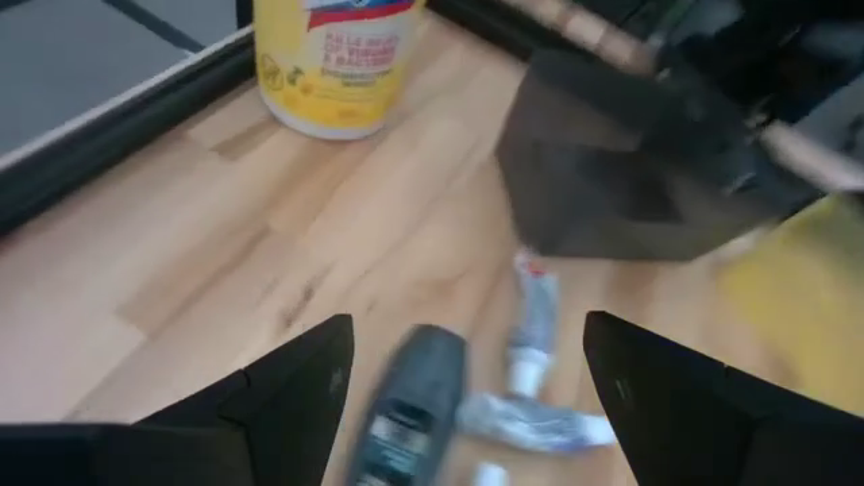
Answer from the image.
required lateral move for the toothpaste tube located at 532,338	Right.
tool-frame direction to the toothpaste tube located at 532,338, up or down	Down.
